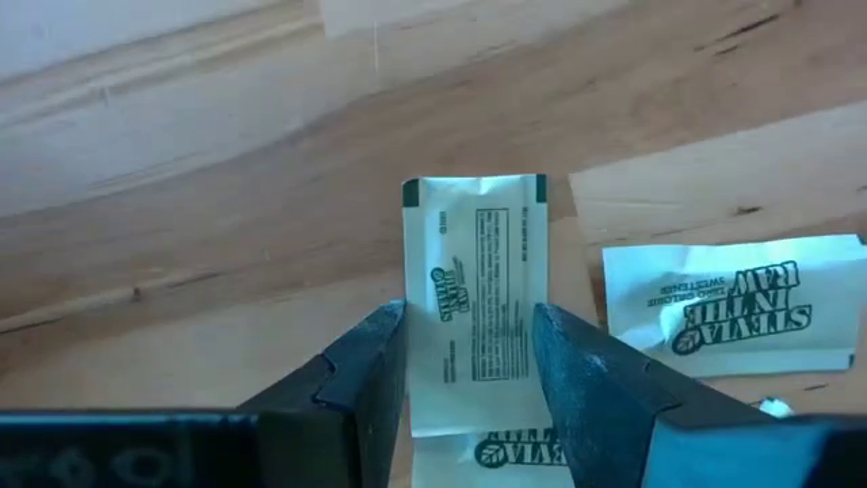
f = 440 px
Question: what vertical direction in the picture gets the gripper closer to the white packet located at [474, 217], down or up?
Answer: up

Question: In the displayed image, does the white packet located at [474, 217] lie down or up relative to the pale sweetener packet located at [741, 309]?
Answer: up

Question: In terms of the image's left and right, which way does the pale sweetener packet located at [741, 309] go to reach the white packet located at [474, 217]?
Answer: left

